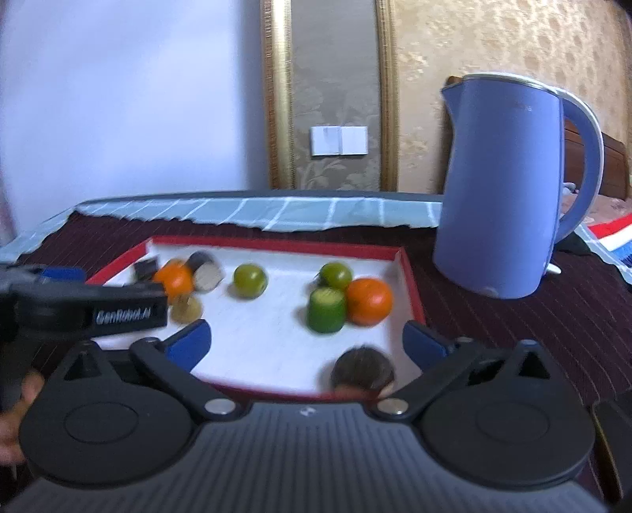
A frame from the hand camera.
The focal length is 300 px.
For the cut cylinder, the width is 33 mm.
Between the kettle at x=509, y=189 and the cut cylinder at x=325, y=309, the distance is 210 mm.
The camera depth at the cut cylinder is 227 mm.
